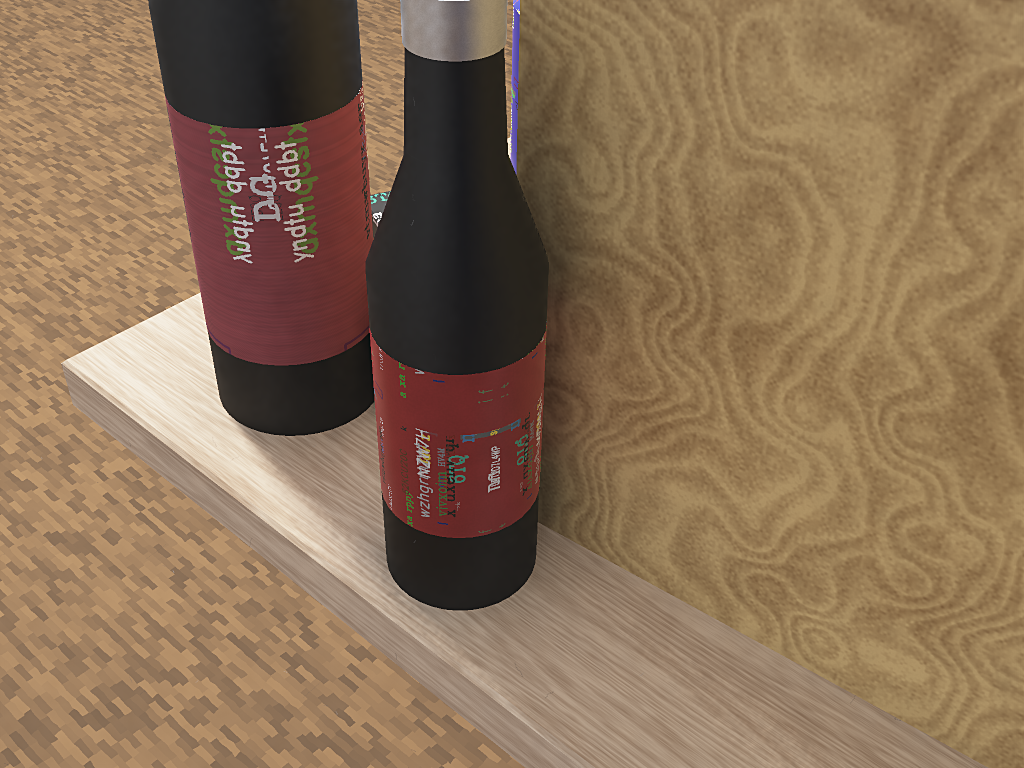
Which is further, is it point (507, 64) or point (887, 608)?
point (507, 64)

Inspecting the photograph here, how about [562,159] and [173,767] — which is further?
[173,767]

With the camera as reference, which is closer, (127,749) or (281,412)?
(281,412)

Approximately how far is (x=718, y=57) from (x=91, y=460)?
1.41m

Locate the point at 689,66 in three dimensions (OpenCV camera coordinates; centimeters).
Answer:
(5.0, -9.0, 33.2)

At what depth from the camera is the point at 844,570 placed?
1.292ft

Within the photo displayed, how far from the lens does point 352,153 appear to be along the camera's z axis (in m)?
0.46

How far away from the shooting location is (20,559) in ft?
4.71

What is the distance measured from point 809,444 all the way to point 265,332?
0.23 meters

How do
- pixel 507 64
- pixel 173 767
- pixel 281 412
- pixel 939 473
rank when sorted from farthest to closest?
pixel 507 64 > pixel 173 767 > pixel 281 412 > pixel 939 473

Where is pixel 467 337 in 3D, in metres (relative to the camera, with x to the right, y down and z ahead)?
(-0.014, -0.014, 0.367)

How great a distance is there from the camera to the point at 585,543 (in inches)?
18.63

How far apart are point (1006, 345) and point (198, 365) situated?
1.230 feet

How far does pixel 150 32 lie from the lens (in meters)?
2.68

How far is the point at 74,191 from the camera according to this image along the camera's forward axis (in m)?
2.12

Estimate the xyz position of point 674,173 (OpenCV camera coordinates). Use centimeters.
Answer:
(4.9, -6.3, 35.4)

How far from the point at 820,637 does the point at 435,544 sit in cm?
14.1

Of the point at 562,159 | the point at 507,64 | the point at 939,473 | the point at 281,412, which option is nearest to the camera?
the point at 939,473

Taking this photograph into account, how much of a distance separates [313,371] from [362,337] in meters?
0.03

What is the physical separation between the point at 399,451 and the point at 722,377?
0.11 metres

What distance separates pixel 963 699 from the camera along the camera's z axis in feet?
1.28

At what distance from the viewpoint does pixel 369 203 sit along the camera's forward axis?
49.1 cm

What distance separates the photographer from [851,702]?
16.50 inches
